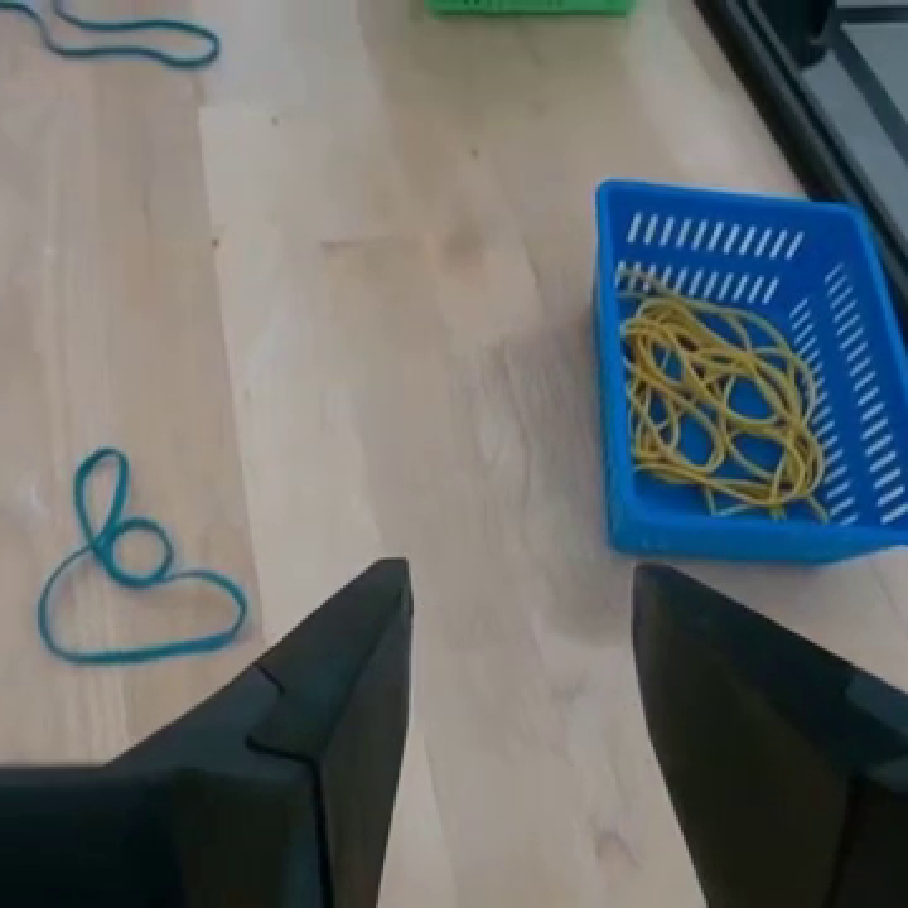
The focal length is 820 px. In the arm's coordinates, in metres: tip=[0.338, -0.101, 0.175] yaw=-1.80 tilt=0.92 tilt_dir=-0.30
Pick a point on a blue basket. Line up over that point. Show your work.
Blue basket: at (773, 256)
Where the gripper would land: (431, 812)
Offset right in the picture ≈ 0.143 m
Offset up in the picture ≈ 0.219 m
Picture right, in the arm's axes = (cos(yaw), sin(yaw)) = (cos(-1.80), sin(-1.80)) = (-0.227, -0.974)
Picture up, in the arm's axes = (-sin(yaw), cos(yaw)) = (0.974, -0.227)
Move = offset right × picture right + offset up × picture up = 0.143 × (-0.227, -0.974) + 0.219 × (0.974, -0.227) = (0.181, -0.189) m
New position = tip + move = (0.338, -0.101) + (0.181, -0.189) = (0.519, -0.290) m
Length of the move = √(0.181² + (-0.189)²) = 0.262 m
Lined up already (within 0.02 m)? 0.262 ≥ 0.02, so no
